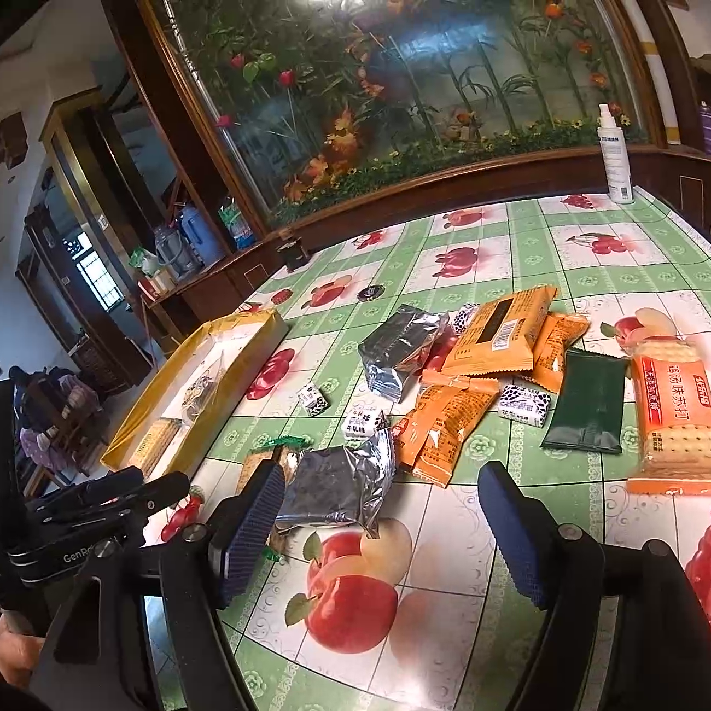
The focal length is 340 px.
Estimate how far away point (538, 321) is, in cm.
22.8
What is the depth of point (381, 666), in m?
0.127
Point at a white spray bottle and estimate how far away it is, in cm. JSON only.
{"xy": [611, 137], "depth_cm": 32.6}
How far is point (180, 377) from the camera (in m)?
0.473
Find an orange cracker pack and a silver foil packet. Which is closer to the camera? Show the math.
Orange cracker pack: pixel (429, 435), depth ≈ 21.0 cm
Silver foil packet: pixel (396, 349), depth ≈ 28.8 cm
Compare the depths: 21.0 < 28.8
Closer: orange cracker pack
